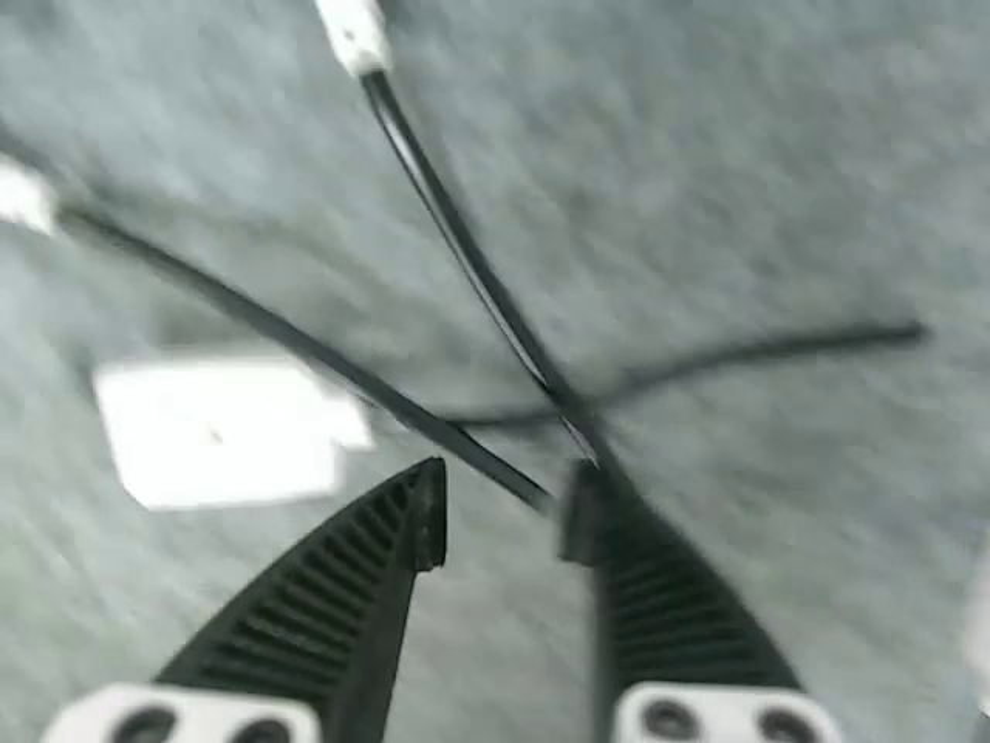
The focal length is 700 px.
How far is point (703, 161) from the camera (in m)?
0.155
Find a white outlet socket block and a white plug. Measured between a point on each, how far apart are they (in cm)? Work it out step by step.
White outlet socket block: at (221, 426), depth ≈ 15.4 cm
White plug: at (345, 27), depth ≈ 13.7 cm
Gap in the image plane ≈ 8.5 cm
Depth gap = 15.4 - 13.7 = 1.7 cm
Total distance = √(gap in the image plane² + depth gap²) = √(8.5² + 1.7²) = 8.7 cm
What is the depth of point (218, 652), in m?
0.084
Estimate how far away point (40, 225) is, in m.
0.160
